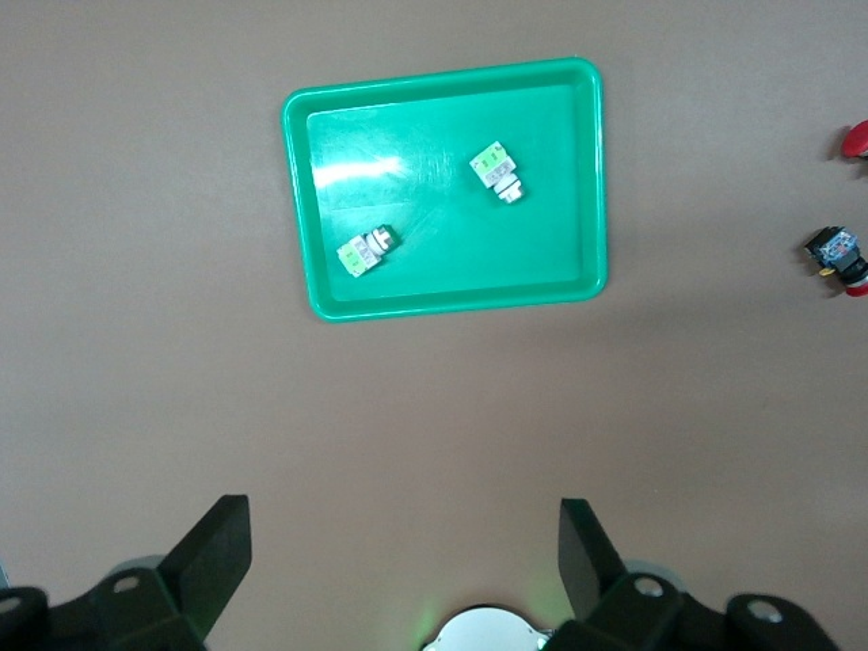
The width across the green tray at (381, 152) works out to 0.336 metres.
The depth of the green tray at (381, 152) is 0.583 metres.
